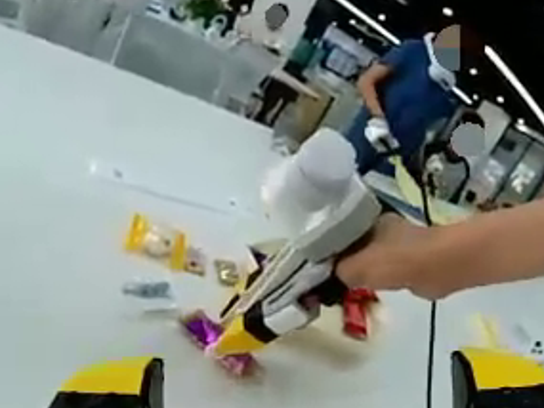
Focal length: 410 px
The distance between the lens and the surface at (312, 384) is 0.38 meters.
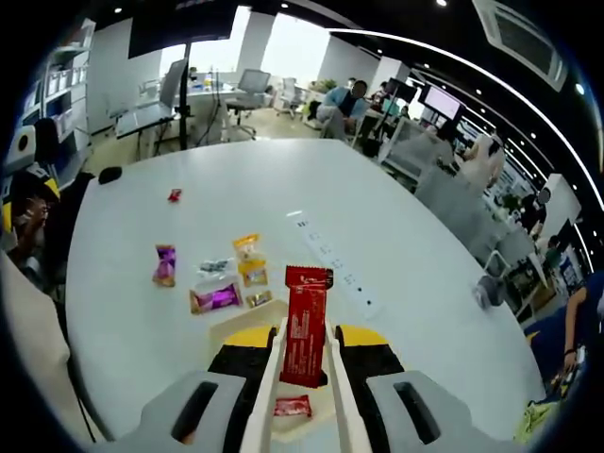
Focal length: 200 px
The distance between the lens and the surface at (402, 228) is 0.58 meters.
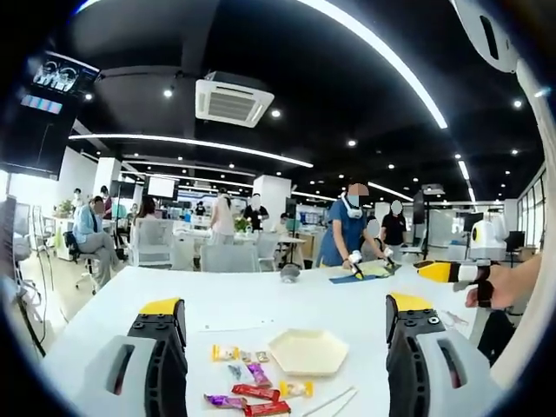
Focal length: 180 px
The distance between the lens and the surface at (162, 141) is 3.62 meters.
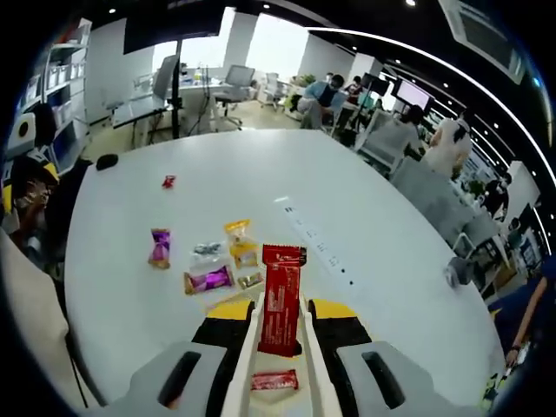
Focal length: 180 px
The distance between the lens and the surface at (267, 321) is 0.12 meters.
